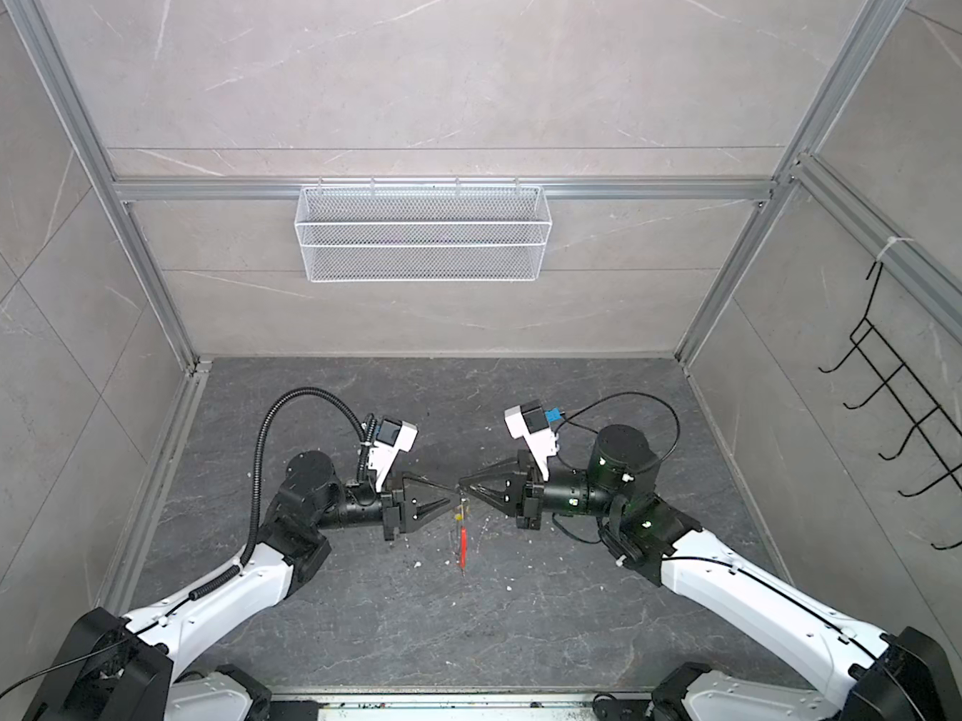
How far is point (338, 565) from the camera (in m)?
0.91
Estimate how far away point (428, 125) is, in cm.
86.3
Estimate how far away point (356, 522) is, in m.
0.66
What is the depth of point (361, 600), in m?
0.87
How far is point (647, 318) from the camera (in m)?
1.17
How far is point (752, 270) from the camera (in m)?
1.04
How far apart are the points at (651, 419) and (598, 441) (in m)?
0.62
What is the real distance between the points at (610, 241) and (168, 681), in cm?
100.6
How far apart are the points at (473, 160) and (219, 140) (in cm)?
43.5
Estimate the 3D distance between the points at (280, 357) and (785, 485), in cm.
107.7
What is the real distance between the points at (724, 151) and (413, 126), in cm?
54.2
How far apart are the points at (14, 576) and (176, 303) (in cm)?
62.6
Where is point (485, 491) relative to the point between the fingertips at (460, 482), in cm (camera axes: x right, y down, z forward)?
3.3, 1.2, -0.2
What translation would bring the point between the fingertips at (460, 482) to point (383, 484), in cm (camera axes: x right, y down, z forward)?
-9.8, -0.1, -2.2
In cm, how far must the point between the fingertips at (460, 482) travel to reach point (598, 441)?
18.2
